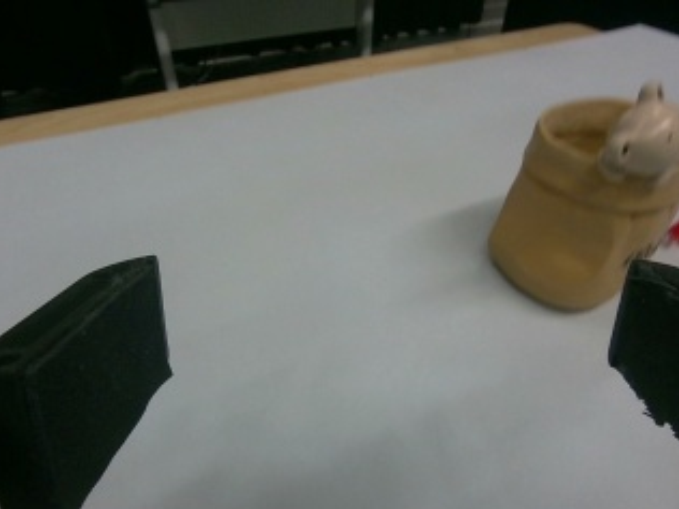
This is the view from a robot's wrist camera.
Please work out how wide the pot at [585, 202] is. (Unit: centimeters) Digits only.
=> 7.4
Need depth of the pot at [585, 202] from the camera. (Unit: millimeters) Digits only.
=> 195
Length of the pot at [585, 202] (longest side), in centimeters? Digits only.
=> 10.5
